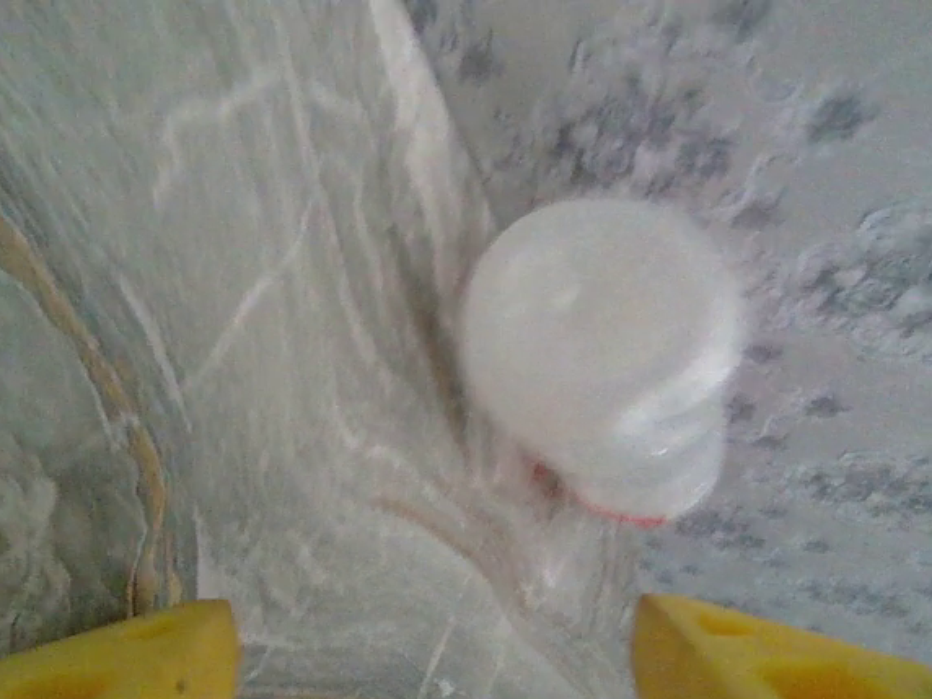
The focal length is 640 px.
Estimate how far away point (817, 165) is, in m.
0.160
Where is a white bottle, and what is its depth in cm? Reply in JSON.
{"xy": [600, 334], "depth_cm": 13.8}
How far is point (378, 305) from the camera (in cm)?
13.6
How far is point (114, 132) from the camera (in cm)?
8.5
